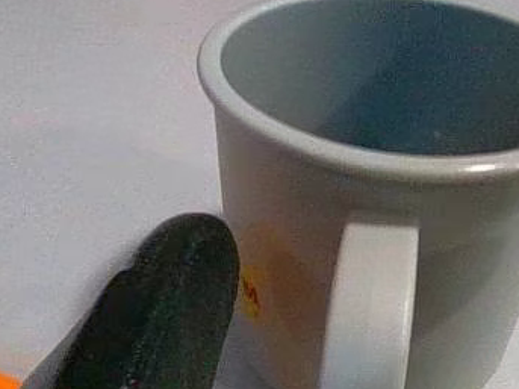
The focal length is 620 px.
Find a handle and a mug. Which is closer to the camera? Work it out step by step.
Handle: pixel (374, 283), depth ≈ 9.4 cm
Mug: pixel (404, 136), depth ≈ 17.6 cm
Comparison: 9.4 < 17.6
Closer to the camera: handle
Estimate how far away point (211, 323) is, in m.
0.09
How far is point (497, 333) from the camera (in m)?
0.14
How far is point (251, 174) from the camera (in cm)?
11.5
